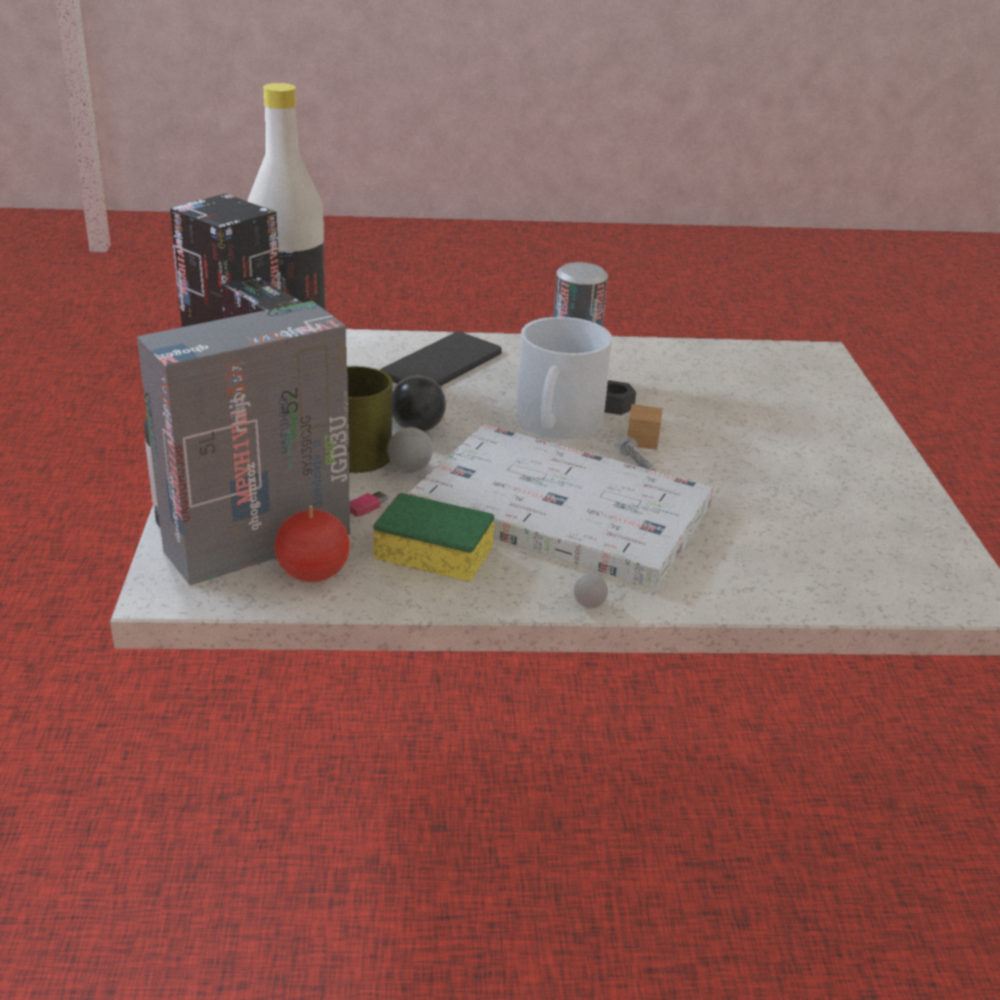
measured depth of the nut near 619,397 - 1.242 m
the nut near 619,397–point 183,308 distance - 0.447 m
shallower of the ball near 590,590 and point 635,413 - the ball near 590,590
front-most of the sponge near 433,536, point 243,986 - the sponge near 433,536
point 695,512 camera distance - 1.057 m
